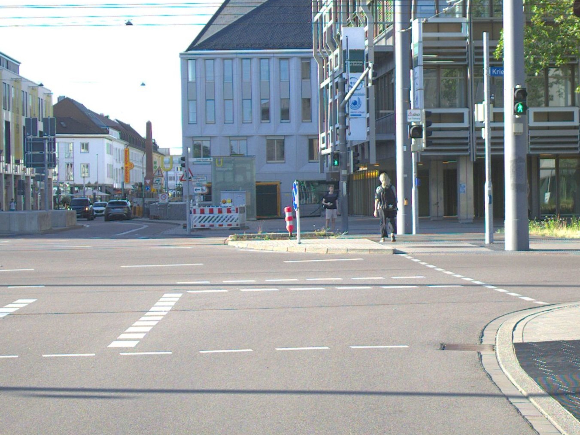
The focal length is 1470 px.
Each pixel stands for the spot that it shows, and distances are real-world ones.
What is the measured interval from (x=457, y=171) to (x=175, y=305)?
57.0 metres

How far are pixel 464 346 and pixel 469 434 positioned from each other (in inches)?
192

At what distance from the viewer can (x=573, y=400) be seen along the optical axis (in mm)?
10294

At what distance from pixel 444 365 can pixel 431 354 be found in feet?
2.35

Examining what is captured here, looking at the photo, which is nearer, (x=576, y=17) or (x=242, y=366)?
(x=242, y=366)

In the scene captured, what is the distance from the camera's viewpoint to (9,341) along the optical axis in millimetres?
14301

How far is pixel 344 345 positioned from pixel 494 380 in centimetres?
256

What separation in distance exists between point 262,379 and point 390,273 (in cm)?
1268

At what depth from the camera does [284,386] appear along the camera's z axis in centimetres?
1099

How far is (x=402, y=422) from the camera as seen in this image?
9348 millimetres

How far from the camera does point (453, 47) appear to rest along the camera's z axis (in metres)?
66.3

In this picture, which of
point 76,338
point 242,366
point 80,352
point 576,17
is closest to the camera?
point 242,366

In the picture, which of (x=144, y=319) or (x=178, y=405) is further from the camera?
(x=144, y=319)

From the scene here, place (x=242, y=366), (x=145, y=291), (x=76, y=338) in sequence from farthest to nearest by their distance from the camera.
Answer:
(x=145, y=291) → (x=76, y=338) → (x=242, y=366)

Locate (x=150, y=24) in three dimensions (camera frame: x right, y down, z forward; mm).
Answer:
(-3567, -4874, 37568)

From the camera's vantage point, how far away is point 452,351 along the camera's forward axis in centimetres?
1346

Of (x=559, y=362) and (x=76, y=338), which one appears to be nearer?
(x=559, y=362)

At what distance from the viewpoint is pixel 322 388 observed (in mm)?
10814

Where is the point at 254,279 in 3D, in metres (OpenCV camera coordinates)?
(-0.55, 0.96, 22.97)

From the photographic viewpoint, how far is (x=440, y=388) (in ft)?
35.9

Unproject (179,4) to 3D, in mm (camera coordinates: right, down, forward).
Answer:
(-2559, -4917, 34181)

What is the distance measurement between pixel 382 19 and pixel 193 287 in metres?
46.8

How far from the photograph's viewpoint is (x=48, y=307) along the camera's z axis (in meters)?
18.3
